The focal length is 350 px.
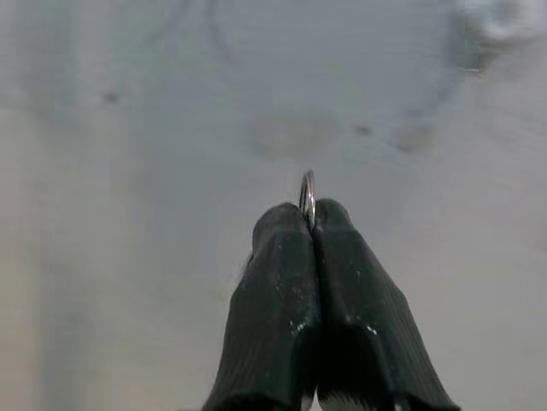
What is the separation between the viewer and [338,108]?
254 millimetres

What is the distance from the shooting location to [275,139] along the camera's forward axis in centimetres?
27.4

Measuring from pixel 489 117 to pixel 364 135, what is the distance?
0.082 m

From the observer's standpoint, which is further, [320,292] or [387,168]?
[387,168]

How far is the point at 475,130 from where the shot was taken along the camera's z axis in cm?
23.3

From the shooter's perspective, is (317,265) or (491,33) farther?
(491,33)

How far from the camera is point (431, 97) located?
234mm

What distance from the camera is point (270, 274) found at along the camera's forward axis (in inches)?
2.51

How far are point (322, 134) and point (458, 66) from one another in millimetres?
99

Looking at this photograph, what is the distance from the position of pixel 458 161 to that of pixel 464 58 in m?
0.068

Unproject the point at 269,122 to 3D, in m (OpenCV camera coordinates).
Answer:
(-0.003, -0.062, 0.271)

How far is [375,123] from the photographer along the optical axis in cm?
25.0

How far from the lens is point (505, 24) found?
208 mm

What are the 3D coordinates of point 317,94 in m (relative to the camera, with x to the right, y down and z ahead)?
(0.032, -0.079, 0.255)

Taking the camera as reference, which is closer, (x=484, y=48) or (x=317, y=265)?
(x=317, y=265)

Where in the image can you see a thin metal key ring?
(308, 190)

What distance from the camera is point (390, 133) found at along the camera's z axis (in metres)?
0.250

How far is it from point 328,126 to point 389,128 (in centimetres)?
4.4
